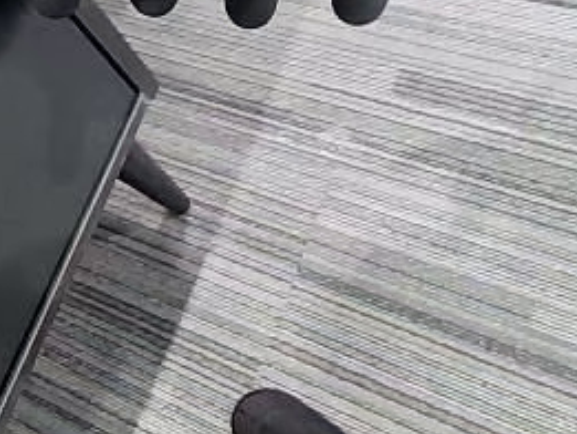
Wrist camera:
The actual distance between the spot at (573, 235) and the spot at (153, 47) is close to 18 inches.
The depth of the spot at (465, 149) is 25 inches.
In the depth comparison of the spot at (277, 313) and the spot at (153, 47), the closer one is the spot at (277, 313).
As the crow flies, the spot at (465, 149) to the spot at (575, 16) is 6 inches.
